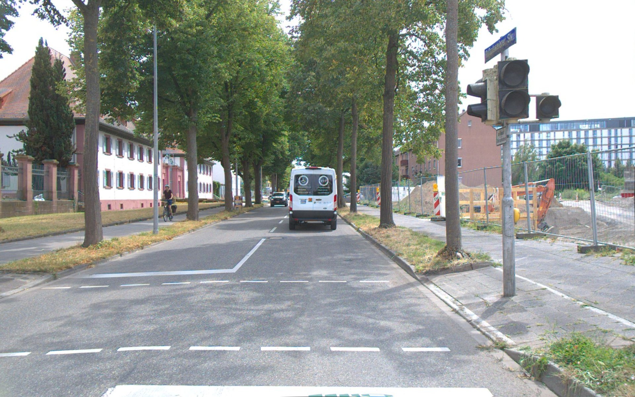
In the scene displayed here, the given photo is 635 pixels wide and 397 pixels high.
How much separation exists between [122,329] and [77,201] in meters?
39.0

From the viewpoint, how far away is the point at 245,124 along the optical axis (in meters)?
41.3

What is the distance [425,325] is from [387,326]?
48cm

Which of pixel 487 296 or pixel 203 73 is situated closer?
pixel 487 296

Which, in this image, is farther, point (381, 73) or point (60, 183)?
point (60, 183)

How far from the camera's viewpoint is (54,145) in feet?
127

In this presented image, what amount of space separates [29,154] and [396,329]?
39829 millimetres

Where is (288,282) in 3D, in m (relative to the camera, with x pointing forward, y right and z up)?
(9.29, -0.60, -1.45)

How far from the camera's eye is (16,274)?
10.4 meters

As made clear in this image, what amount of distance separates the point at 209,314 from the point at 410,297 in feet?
9.94

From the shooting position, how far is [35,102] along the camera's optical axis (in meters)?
38.7

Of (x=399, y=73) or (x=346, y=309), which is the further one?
(x=399, y=73)

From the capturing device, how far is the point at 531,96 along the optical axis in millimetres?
6998

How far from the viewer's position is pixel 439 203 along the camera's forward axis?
24.4m

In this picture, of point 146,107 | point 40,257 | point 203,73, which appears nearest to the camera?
point 40,257

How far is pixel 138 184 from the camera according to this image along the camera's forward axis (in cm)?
5673

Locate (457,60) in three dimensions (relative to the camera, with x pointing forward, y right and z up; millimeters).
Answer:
(10528, 2658, 2528)

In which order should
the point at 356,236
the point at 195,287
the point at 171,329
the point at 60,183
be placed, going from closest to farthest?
the point at 171,329 → the point at 195,287 → the point at 356,236 → the point at 60,183

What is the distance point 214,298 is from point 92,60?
9118 mm

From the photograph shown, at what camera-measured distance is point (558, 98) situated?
6303mm

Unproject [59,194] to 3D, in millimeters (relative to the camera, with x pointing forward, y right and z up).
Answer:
(39930, -19714, 86)

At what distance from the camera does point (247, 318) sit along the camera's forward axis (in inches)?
265

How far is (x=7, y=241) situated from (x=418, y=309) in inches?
559
